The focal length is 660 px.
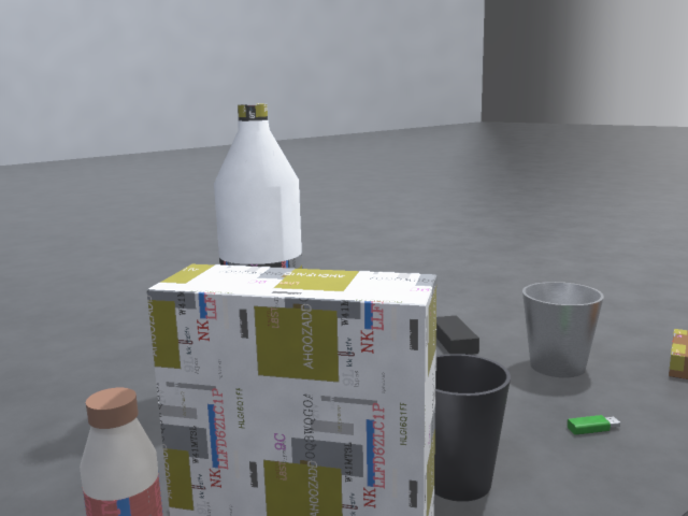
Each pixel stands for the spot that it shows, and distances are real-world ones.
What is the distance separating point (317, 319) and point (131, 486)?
162 mm

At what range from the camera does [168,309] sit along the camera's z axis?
39.0cm

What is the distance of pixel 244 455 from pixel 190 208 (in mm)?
1550

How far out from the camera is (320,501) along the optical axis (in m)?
0.399

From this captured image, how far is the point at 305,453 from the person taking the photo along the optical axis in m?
0.392

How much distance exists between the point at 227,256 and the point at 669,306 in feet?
2.213

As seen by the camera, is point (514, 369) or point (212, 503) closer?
point (212, 503)

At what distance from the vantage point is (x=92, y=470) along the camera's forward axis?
0.403m

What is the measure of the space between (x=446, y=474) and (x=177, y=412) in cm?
23.3

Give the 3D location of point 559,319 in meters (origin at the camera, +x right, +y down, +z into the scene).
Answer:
(0.237, 0.068, 0.722)

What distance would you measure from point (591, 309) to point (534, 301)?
0.060 metres

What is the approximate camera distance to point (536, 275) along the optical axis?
1145mm

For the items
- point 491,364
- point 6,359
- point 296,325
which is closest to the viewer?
point 296,325

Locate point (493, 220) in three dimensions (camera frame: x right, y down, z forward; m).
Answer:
(0.367, -0.091, 1.608)

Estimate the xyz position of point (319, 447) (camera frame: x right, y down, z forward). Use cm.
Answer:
(-1.4, 11.2, 38.9)

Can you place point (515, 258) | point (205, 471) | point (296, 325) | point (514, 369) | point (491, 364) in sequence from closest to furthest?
point (296, 325) → point (205, 471) → point (491, 364) → point (514, 369) → point (515, 258)

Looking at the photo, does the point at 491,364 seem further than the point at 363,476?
Yes

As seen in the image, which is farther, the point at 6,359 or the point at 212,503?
the point at 6,359

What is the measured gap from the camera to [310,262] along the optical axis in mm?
1264

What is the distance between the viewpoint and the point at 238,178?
649 mm

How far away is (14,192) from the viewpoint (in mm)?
2251

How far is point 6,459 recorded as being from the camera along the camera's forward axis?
0.608m

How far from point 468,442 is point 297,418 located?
18.0cm
